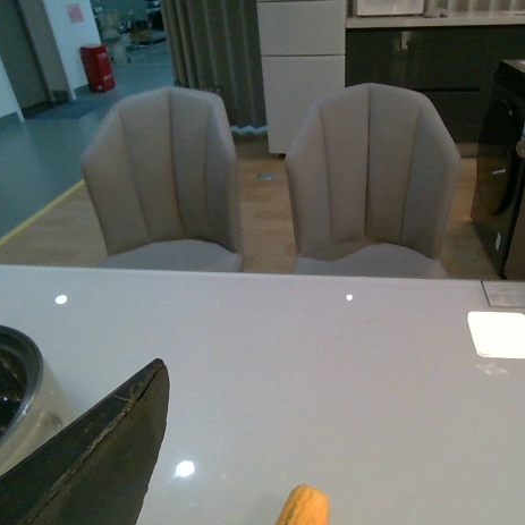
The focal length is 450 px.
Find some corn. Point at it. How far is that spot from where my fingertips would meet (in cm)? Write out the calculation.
Where the fingertips would meet: pixel (352, 379), depth ≈ 10.0 cm
Corn: pixel (302, 524), depth ≈ 37.7 cm
Forward = object depth - fingertip depth = 37.7 - 10.0 = 27.7 cm
Right of the fingertips ≈ -2.0 cm
Down from the fingertips ≈ 18.5 cm
Total distance = sqrt(forward^2 + right^2 + down^2) = sqrt(27.7^2 + (-2.0)^2 + 18.5^2) = 33.4 cm
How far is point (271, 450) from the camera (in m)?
0.494
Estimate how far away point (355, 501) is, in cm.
43.5
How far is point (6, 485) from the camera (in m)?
0.064
